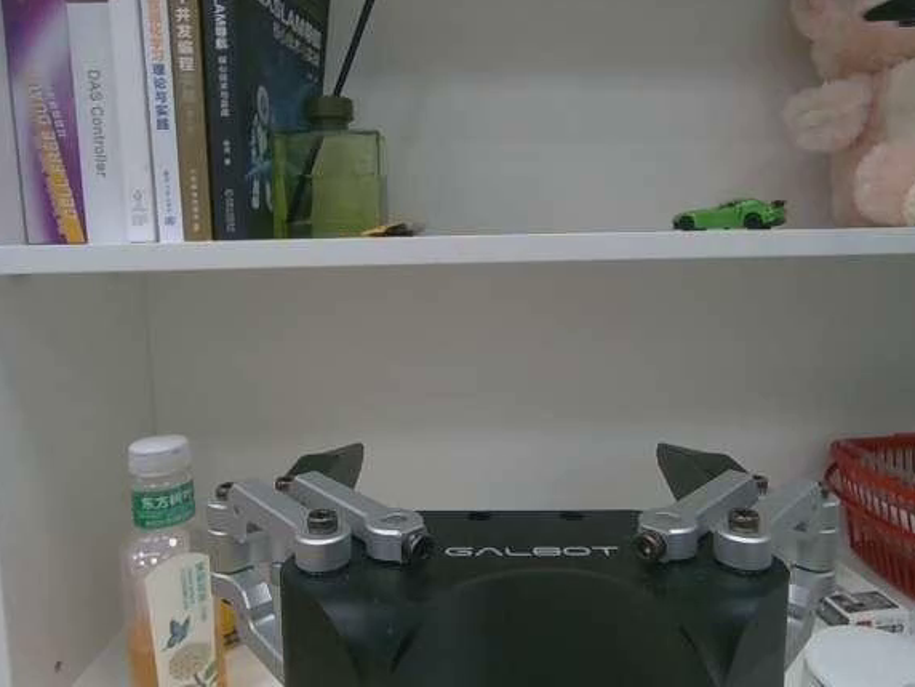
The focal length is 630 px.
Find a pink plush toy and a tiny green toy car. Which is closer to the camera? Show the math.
Pink plush toy: at (898, 111), depth: about 54.4 cm
Tiny green toy car: at (744, 213), depth: about 46.3 cm
Depths: 46.3 < 54.4
Closer to the camera: tiny green toy car
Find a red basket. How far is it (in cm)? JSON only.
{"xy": [912, 494], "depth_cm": 55.6}
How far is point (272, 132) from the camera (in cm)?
51.2
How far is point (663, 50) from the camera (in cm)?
64.6
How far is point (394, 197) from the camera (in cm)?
64.6
